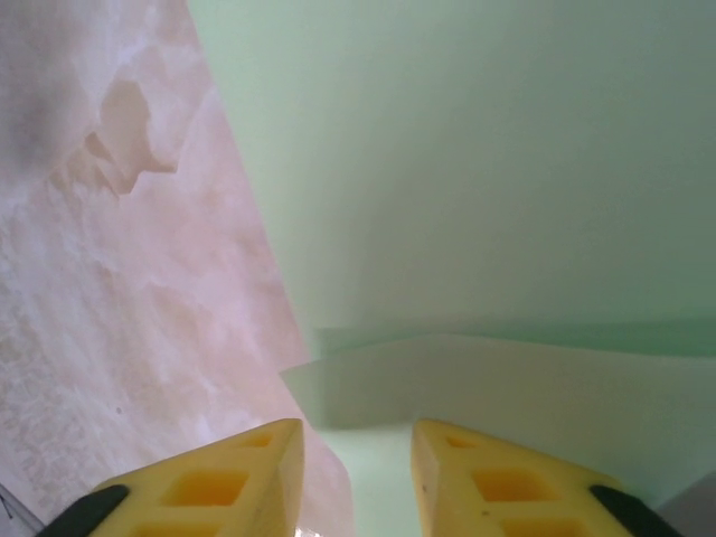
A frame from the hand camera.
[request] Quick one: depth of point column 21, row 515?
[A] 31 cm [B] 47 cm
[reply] B
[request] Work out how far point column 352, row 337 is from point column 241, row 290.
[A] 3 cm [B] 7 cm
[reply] A
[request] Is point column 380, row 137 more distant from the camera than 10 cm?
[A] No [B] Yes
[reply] A
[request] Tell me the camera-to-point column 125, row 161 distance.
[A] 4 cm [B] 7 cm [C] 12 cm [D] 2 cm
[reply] C
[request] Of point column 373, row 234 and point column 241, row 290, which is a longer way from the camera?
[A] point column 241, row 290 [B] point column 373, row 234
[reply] A
